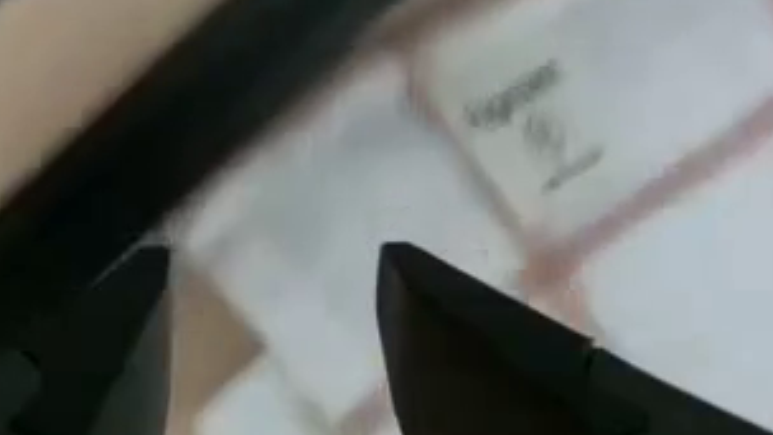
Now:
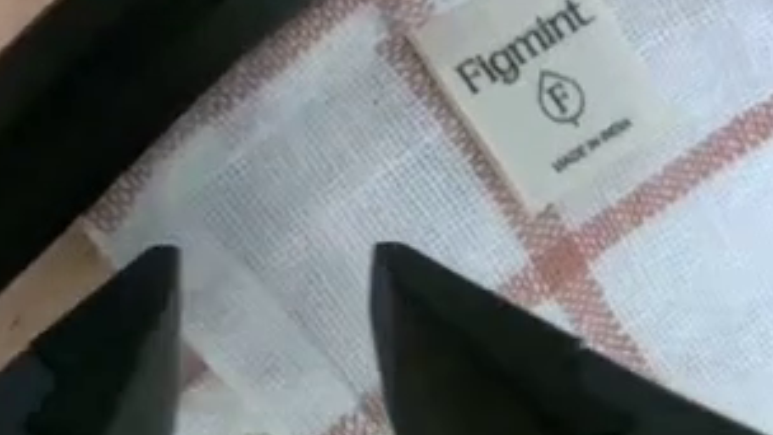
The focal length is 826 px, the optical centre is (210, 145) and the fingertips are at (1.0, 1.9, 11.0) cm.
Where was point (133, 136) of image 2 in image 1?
[199, 169]
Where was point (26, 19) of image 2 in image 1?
[122, 83]
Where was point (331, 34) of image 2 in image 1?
[357, 95]
